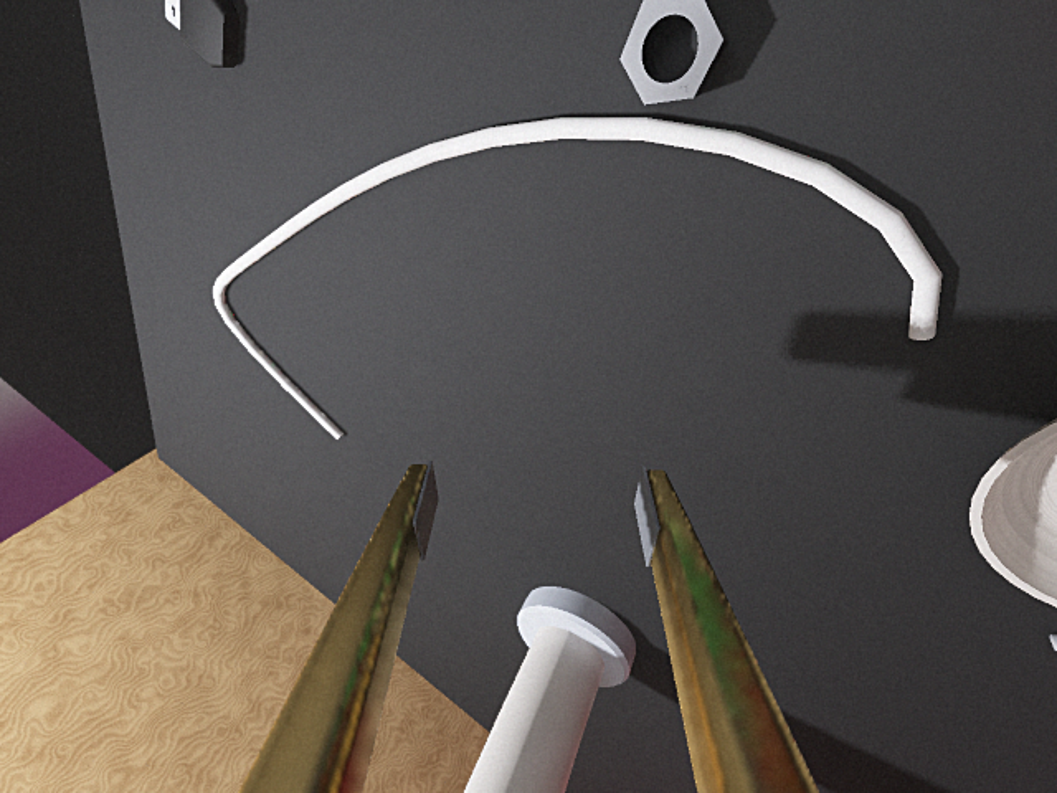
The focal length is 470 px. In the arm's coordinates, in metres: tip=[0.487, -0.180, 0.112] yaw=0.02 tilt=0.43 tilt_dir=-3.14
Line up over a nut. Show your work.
Nut: at (646, 40)
Going straight down, the gripper lands at: (622, 348)
Gap right in the picture: about -0.004 m
Gap up in the picture: about 0.112 m
Picture right, in the arm's axes = (cos(yaw), sin(yaw)) = (cos(0.02), sin(0.02)) = (1.000, 0.020)
Picture up, in the arm's axes = (-sin(yaw), cos(yaw)) = (-0.020, 1.000)
Move = gap right * picture right + gap up * picture up = -0.004 * (1.000, 0.020) + 0.112 * (-0.020, 1.000) = (-0.006, 0.112) m
Target = tip + move = (0.487, -0.180) + (-0.006, 0.112) = (0.481, -0.068) m
Length of the move = sqrt((-0.006)^2 + 0.112^2) = 0.112 m
Lined up already (within 0.02 m)? 0.112 >= 0.02, so no
